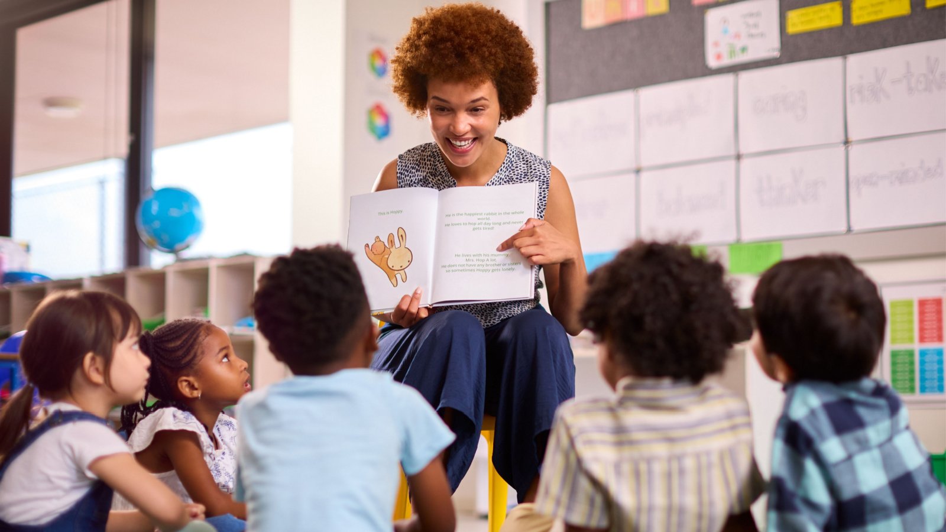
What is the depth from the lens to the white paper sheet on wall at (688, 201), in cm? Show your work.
Edges: (640, 201), (735, 201)
True size across the view ≈ 32.7 cm
Apparent size = 735 − 640 = 95 px
Focal length ≈ 850 px
Distance = focal length × true size / apparent size = 850 × 32.7 / 95 = 292.6 cm
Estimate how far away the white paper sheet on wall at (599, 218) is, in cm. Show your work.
Edges: (603, 176), (603, 251)
True size across the view ≈ 27.4 cm
Apparent size = 251 − 176 = 75 px
Distance = focal length × true size / apparent size = 850 × 27.4 / 75 = 310.5 cm
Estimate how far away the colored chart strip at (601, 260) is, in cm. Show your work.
Edges: (583, 255), (617, 252)
True size across the view ≈ 12.3 cm
Apparent size = √((617 − 583)² + (255 − 252)²) = 34 px
Distance = focal length × true size / apparent size = 850 × 12.3 / 34 = 307.5 cm
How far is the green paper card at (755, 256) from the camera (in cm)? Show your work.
Edges: (728, 259), (782, 257)
True size across the view ≈ 17.6 cm
Apparent size = √((782 − 728)² + (259 − 257)²) = 54 px
Distance = focal length × true size / apparent size = 850 × 17.6 / 54 = 277.0 cm
